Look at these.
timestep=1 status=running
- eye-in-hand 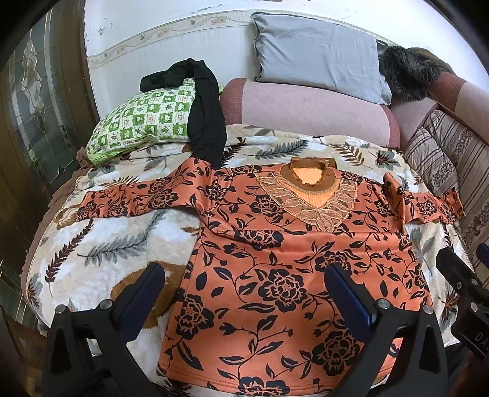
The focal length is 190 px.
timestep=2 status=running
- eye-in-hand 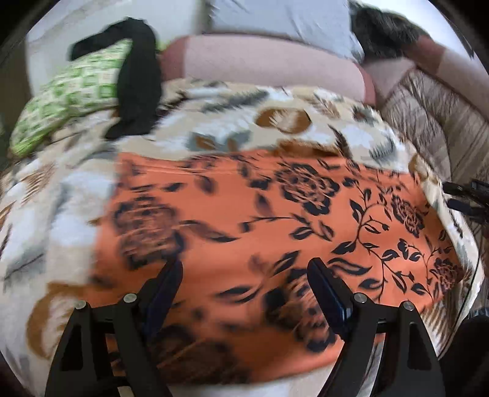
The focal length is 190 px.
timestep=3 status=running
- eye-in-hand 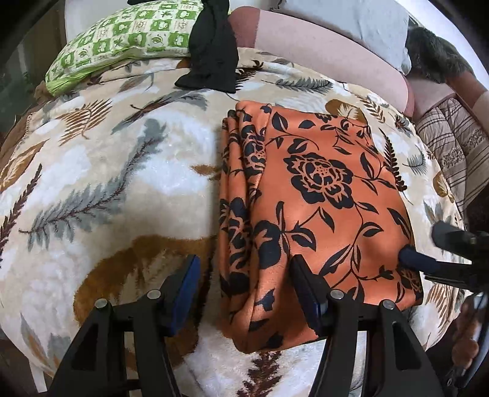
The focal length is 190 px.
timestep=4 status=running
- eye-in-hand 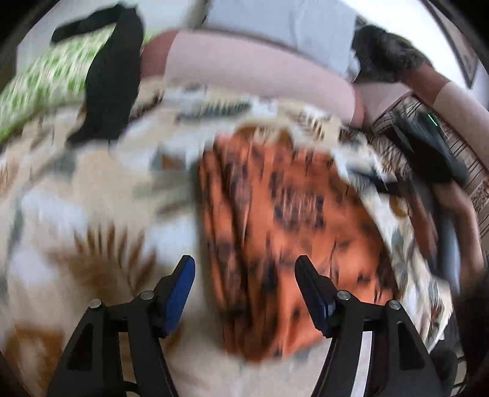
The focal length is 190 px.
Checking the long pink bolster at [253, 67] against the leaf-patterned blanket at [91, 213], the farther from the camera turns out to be the long pink bolster.
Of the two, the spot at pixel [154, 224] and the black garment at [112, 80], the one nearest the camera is the spot at pixel [154, 224].
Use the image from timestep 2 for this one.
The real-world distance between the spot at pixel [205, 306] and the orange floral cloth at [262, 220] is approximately 9.2 centimeters.
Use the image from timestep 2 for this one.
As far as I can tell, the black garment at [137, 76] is 29.3 centimeters from the camera.
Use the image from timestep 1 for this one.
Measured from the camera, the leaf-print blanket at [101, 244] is 31.0 centimeters away.
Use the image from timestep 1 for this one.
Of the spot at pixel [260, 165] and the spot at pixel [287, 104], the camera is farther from the spot at pixel [287, 104].
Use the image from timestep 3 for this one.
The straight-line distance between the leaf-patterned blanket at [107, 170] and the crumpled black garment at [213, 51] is 32.1 centimeters.
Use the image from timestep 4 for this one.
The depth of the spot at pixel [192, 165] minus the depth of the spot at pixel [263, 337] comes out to 14.9 centimeters.
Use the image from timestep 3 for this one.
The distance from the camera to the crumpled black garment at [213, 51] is 28.5 centimeters.
